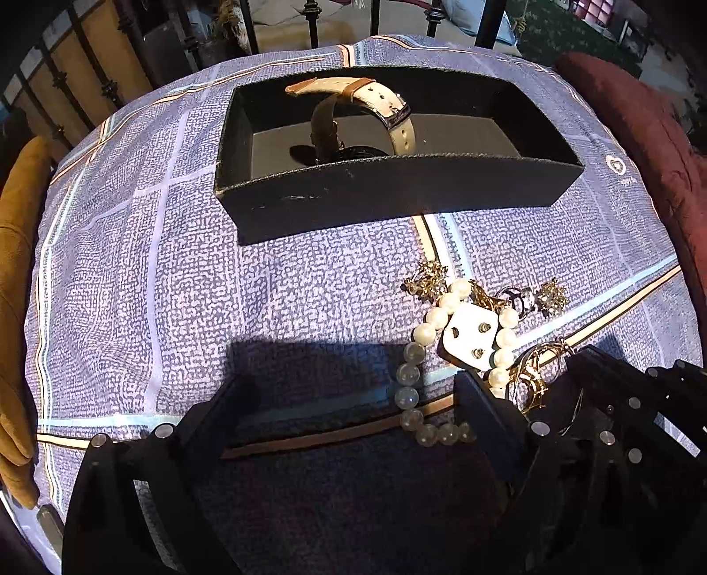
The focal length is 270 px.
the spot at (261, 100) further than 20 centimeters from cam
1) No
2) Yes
1) No
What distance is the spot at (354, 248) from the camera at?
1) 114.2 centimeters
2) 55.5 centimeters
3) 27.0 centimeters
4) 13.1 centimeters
4) 13.1 centimeters
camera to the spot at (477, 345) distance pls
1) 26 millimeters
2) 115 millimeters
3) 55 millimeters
2) 115 millimeters
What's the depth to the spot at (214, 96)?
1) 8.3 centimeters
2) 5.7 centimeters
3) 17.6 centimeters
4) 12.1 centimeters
3) 17.6 centimeters
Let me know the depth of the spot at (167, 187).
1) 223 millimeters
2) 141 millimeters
2) 141 millimeters
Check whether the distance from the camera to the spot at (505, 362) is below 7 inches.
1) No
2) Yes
2) Yes
